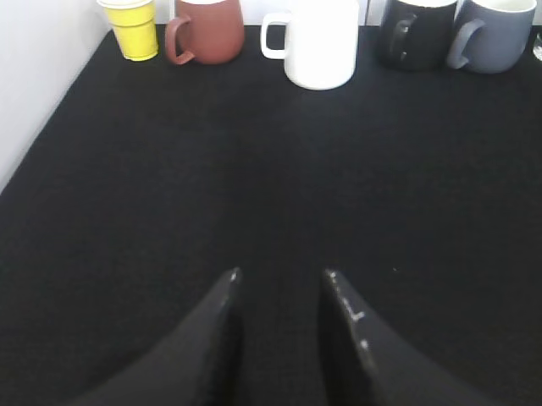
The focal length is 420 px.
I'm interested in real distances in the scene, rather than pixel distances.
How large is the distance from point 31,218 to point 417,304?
0.33m

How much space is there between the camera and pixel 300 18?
1.569 feet

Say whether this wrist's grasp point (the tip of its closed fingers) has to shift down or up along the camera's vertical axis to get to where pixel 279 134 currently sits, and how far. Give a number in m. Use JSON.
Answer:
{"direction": "up", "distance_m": 0.091}

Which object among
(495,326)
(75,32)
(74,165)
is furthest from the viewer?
(75,32)

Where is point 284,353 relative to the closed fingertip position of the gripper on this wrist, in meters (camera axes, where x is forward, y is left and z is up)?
(0.168, -0.007, -0.082)

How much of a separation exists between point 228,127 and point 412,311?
26.8 cm

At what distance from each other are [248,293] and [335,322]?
23.5 cm

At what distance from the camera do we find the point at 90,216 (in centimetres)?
37.5

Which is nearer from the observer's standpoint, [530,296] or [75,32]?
[530,296]

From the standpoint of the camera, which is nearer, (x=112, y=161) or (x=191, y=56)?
(x=112, y=161)

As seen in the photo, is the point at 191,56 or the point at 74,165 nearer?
the point at 74,165

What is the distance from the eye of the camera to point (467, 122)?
463 mm

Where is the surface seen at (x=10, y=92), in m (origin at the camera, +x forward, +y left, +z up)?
(0.421, 0.261, 0.097)

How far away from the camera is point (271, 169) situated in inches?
16.32

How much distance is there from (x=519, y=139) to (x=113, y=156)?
0.42 meters

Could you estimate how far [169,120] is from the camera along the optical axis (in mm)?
472

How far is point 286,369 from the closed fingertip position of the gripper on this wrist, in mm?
184

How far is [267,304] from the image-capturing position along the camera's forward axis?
31.3 centimetres

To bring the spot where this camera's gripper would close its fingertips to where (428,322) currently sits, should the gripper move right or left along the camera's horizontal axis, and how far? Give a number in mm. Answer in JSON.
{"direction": "right", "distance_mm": 111}

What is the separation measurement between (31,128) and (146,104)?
0.407ft

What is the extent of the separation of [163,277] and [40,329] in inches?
3.59

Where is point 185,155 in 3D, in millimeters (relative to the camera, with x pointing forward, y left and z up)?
(431, 89, 35)

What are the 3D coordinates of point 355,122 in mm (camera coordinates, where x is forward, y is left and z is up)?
(465, -94, 75)

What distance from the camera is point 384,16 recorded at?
538mm

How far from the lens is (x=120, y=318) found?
1.009ft

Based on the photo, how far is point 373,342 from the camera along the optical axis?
0.262ft

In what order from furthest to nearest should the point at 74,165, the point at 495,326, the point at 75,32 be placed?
the point at 75,32
the point at 74,165
the point at 495,326
